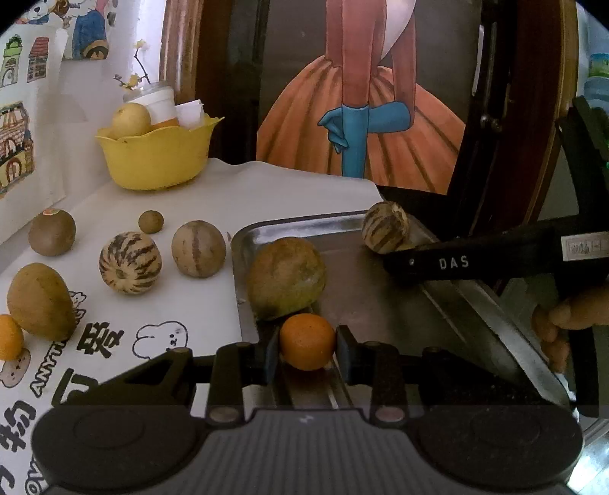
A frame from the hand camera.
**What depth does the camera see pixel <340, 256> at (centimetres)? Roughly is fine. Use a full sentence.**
From where the picture was taken, pixel <340, 256> is about 27 cm away.

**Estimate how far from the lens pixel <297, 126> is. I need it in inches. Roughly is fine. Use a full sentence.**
Pixel <297, 126> has a depth from the camera of 27 in.

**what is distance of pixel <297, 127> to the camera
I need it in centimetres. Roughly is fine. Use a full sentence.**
The range from the camera to pixel <297, 127> is 68 cm.

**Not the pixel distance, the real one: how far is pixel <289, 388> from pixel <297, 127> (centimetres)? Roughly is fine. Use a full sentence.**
The 3D distance between pixel <289, 388> and pixel <297, 127> comes to 68 cm.

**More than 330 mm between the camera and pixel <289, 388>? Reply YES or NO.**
NO

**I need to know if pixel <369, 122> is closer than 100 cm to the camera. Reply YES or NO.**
YES

